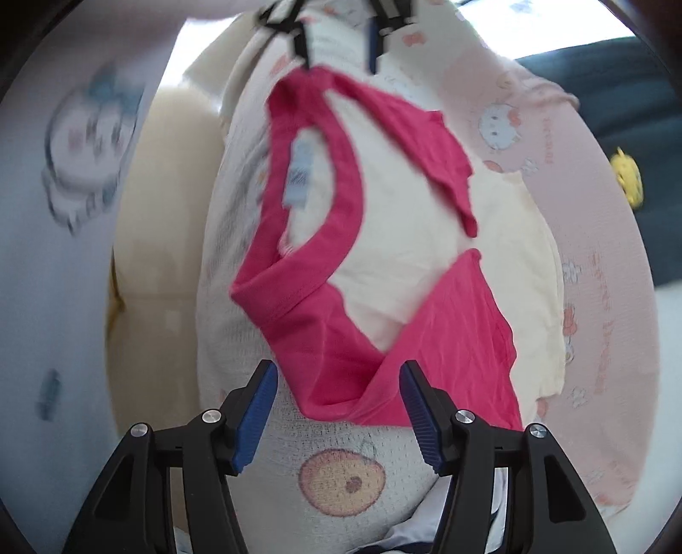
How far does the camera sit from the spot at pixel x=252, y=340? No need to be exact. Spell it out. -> one hundred fifty-six millimetres
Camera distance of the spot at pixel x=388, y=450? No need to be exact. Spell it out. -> one hundred forty-seven millimetres
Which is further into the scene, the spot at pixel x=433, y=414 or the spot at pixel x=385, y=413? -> the spot at pixel x=385, y=413
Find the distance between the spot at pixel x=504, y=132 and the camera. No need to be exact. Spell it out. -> five hundred thirteen millimetres
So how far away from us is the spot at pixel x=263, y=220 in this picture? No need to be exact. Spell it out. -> one hundred forty-six millimetres
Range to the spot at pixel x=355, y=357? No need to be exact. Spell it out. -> one hundred thirty-six millimetres
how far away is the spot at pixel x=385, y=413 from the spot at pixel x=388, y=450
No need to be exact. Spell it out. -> thirty-three millimetres
